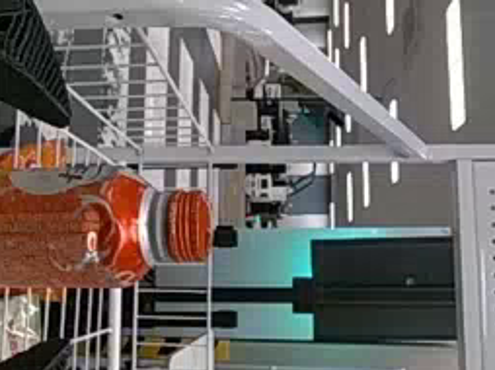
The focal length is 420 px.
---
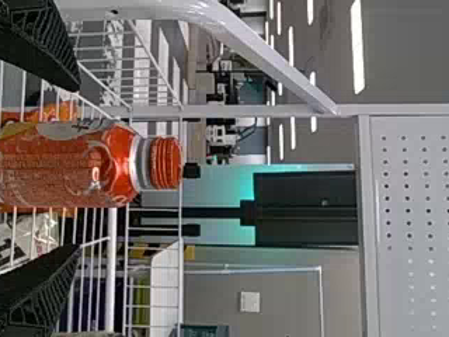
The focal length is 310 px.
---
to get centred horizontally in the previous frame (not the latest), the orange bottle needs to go right.
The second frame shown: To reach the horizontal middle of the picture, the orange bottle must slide right.
